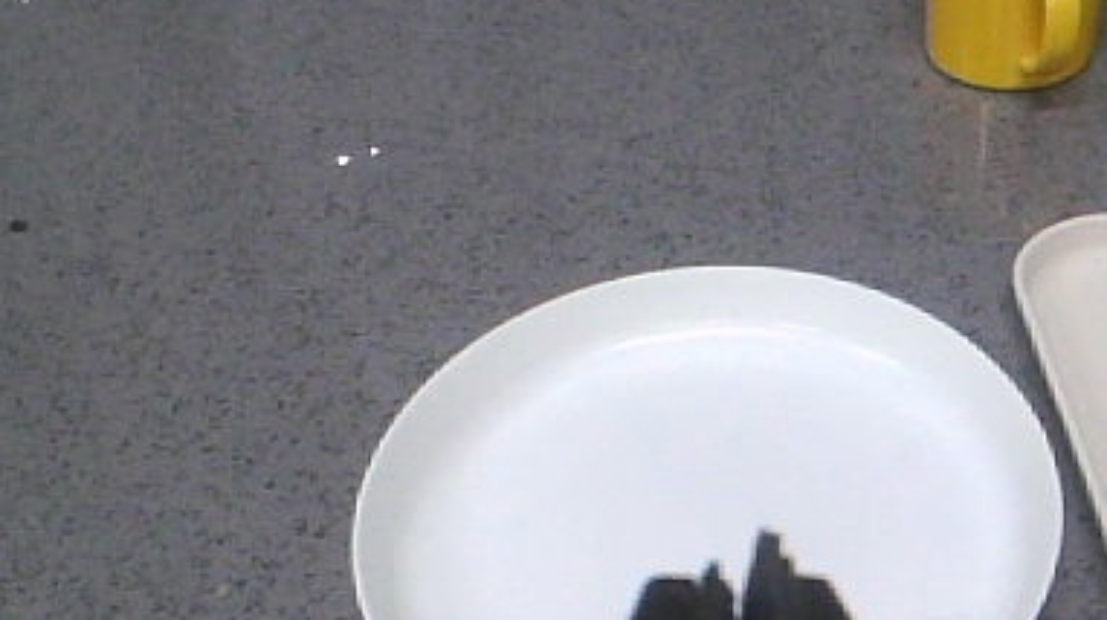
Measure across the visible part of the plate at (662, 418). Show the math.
Physical size ~ 18.4 cm
Edge pixels: (354, 539), (1054, 470)
Size in the image = sqrt((1054 - 354)**2 + (539 - 470)**2) = 703 px
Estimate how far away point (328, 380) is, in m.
0.45
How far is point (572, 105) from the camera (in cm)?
56.3
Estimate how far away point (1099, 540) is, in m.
0.38
